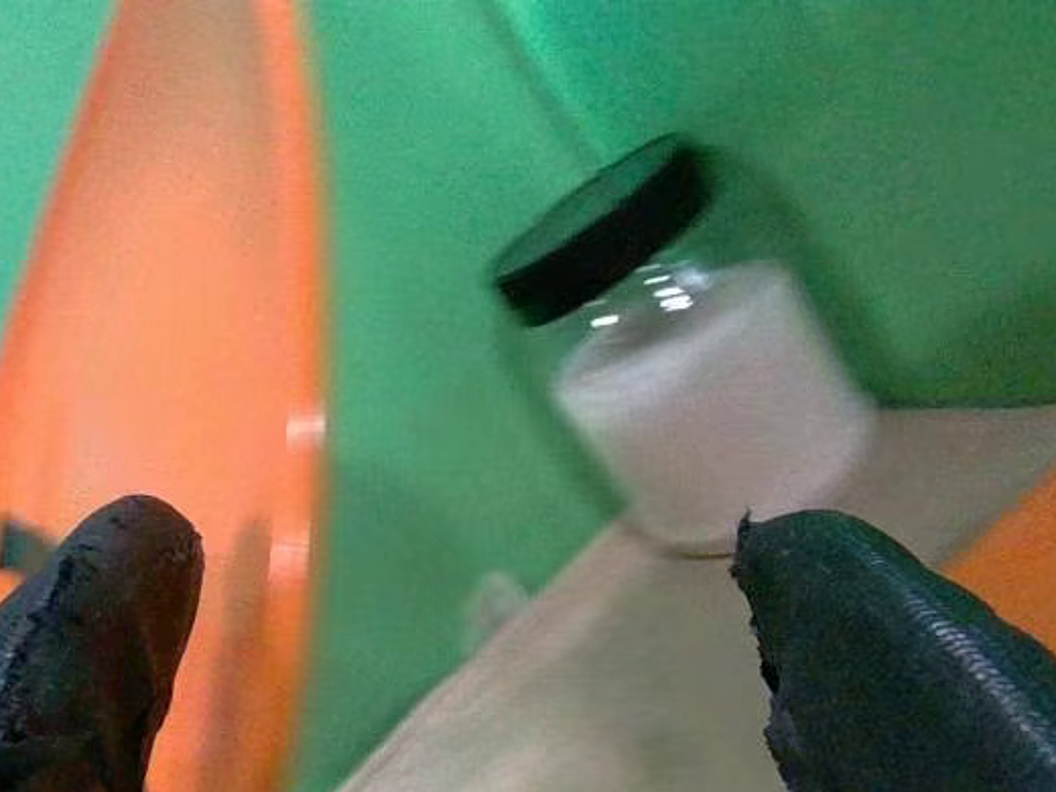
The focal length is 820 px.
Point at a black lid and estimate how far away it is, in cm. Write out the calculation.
Position in the image: (604, 232)
Opposite edges: (508, 299), (699, 161)
Span in the image = √((699 - 508)² + (299 - 161)²) = 236 px
True span ≈ 9.1 cm
Depth = focal length · true span / span in the image = 820 · 9.1 / 236 = 31.6 cm
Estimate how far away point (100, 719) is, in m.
0.070
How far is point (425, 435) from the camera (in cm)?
42.0
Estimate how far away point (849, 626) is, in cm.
7.6
